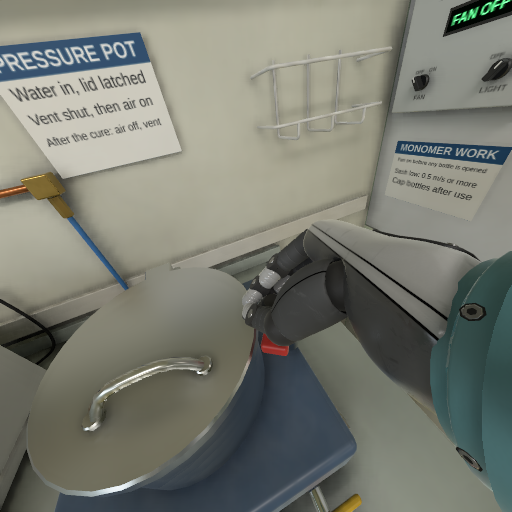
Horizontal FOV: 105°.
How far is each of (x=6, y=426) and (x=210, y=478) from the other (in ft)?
1.161

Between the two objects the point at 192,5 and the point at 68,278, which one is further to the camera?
the point at 68,278

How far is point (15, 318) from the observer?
16.77 inches

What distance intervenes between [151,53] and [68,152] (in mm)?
211

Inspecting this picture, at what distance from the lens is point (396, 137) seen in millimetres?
519

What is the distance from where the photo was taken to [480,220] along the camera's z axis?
423mm

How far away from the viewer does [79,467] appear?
0.442 ft

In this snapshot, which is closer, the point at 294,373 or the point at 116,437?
the point at 116,437

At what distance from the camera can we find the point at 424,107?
1.363ft

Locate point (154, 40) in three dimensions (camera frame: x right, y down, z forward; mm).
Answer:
(-158, -336, 302)

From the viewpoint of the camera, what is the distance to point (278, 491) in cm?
18.7

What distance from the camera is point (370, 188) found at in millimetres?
639

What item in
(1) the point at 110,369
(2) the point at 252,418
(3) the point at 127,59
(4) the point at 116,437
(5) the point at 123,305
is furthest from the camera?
(3) the point at 127,59

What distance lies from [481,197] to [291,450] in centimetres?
58.4

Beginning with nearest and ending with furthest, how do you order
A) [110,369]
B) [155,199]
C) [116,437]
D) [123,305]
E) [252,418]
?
[116,437] < [110,369] < [252,418] < [123,305] < [155,199]

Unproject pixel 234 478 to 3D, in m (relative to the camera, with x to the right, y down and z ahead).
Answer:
(-0.022, 0.228, 0.198)

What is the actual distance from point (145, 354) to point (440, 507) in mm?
367

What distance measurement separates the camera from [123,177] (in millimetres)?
376

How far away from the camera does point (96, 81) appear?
0.297 metres

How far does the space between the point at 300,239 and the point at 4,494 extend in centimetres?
53.3

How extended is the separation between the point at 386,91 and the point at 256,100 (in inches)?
13.96

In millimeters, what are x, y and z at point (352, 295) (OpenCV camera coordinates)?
(34, 14, 68)

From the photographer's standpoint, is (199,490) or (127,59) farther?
(127,59)
